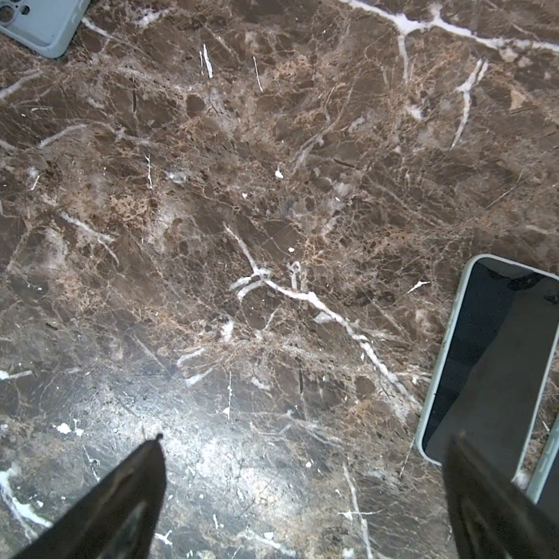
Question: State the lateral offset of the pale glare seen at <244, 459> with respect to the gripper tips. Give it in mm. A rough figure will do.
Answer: Roughly 44 mm left.

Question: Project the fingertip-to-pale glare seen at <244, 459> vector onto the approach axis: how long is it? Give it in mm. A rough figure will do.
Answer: 95 mm forward.

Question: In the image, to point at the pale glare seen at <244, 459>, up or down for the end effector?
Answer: Shift down, then it points at the pale glare seen at <244, 459>.

